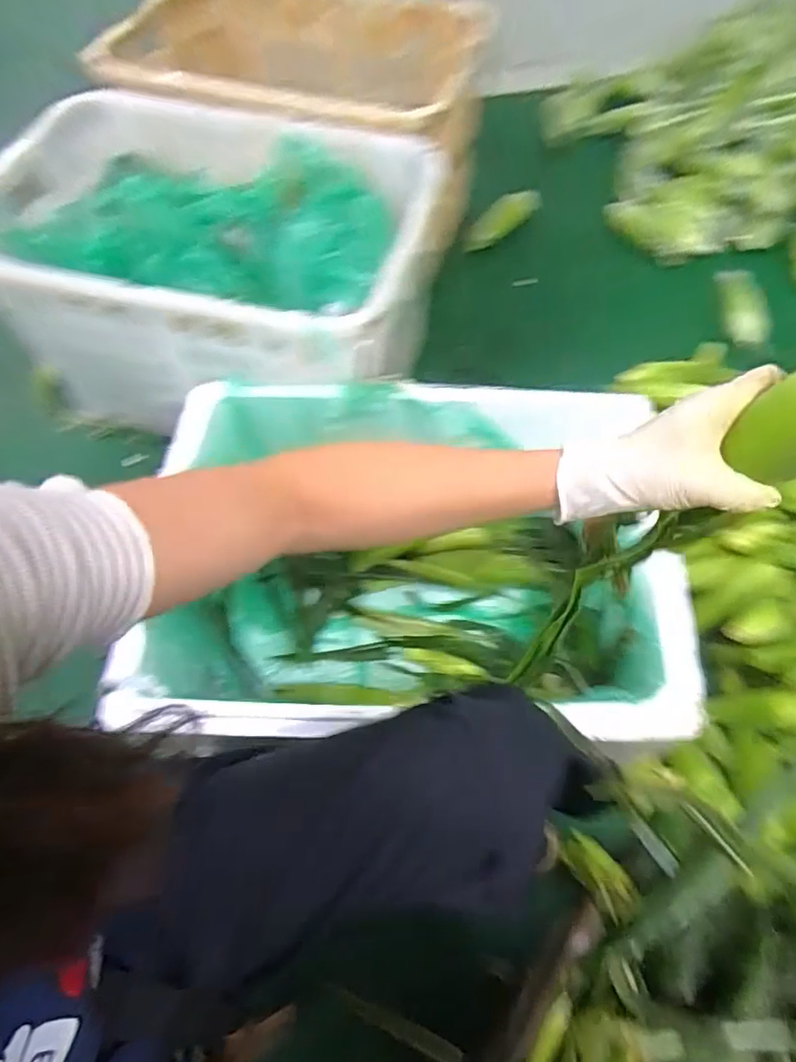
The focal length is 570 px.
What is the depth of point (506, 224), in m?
1.322
